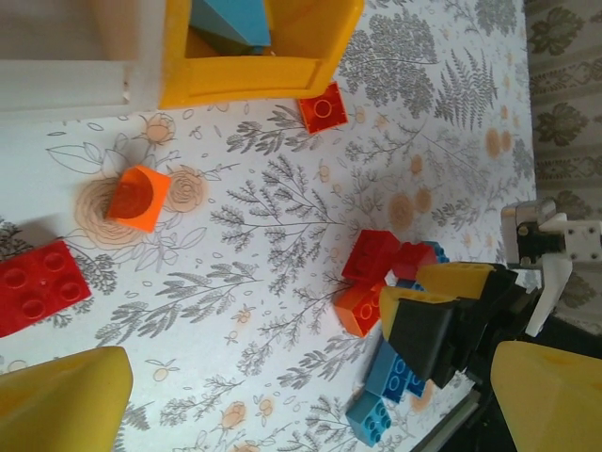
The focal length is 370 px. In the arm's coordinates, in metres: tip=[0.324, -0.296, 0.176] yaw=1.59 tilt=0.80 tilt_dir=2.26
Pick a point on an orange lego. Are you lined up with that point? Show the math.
Orange lego: at (143, 187)
Where the gripper would land if it went straight down: (141, 288)
Error right in the image ~ -0.005 m
Error up in the image ~ 0.057 m
Image right, in the arm's axes = (cos(yaw), sin(yaw)) = (cos(1.59), sin(1.59)) = (-0.019, 1.000)
Image up, in the arm's axes = (-sin(yaw), cos(yaw)) = (-1.000, -0.019)
Move = error right * image right + error up * image up = -0.005 * (-0.019, 1.000) + 0.057 * (-1.000, -0.019) = (-0.057, -0.006) m
Target = tip + move = (0.324, -0.296) + (-0.057, -0.006) = (0.267, -0.302) m
Length of the move = sqrt((-0.057)**2 + (-0.006)**2) = 0.057 m
Lined up (within 0.02 m)? 0.057 >= 0.02, so no
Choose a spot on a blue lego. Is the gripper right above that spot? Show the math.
Blue lego: at (369, 418)
Where the gripper would land if it went straight down: (141, 288)
Error right in the image ~ 0.183 m
Error up in the image ~ -0.133 m
Image right, in the arm's axes = (cos(yaw), sin(yaw)) = (cos(1.59), sin(1.59)) = (-0.019, 1.000)
Image up, in the arm's axes = (-sin(yaw), cos(yaw)) = (-1.000, -0.019)
Move = error right * image right + error up * image up = 0.183 * (-0.019, 1.000) + (-0.133) * (-1.000, -0.019) = (0.130, 0.186) m
Target = tip + move = (0.324, -0.296) + (0.130, 0.186) = (0.454, -0.110) m
Length of the move = sqrt(0.130**2 + 0.186**2) = 0.227 m
Lined up (within 0.02 m)? 0.227 >= 0.02, so no
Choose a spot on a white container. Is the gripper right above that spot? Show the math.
White container: at (92, 35)
Where the gripper would land if it went straight down: (141, 288)
Error right in the image ~ -0.026 m
Error up in the image ~ 0.141 m
Image right, in the arm's axes = (cos(yaw), sin(yaw)) = (cos(1.59), sin(1.59)) = (-0.019, 1.000)
Image up, in the arm's axes = (-sin(yaw), cos(yaw)) = (-1.000, -0.019)
Move = error right * image right + error up * image up = -0.026 * (-0.019, 1.000) + 0.141 * (-1.000, -0.019) = (-0.141, -0.029) m
Target = tip + move = (0.324, -0.296) + (-0.141, -0.029) = (0.183, -0.325) m
Length of the move = sqrt((-0.141)**2 + (-0.029)**2) = 0.144 m
Lined up (within 0.02 m)? 0.144 >= 0.02, so no
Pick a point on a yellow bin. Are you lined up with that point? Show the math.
Yellow bin: at (312, 30)
Where the gripper would land if it went straight down: (141, 288)
Error right in the image ~ 0.095 m
Error up in the image ~ 0.165 m
Image right, in the arm's axes = (cos(yaw), sin(yaw)) = (cos(1.59), sin(1.59)) = (-0.019, 1.000)
Image up, in the arm's axes = (-sin(yaw), cos(yaw)) = (-1.000, -0.019)
Move = error right * image right + error up * image up = 0.095 * (-0.019, 1.000) + 0.165 * (-1.000, -0.019) = (-0.167, 0.092) m
Target = tip + move = (0.324, -0.296) + (-0.167, 0.092) = (0.157, -0.204) m
Length of the move = sqrt((-0.167)**2 + 0.092**2) = 0.191 m
Lined up (within 0.02 m)? 0.191 >= 0.02, so no
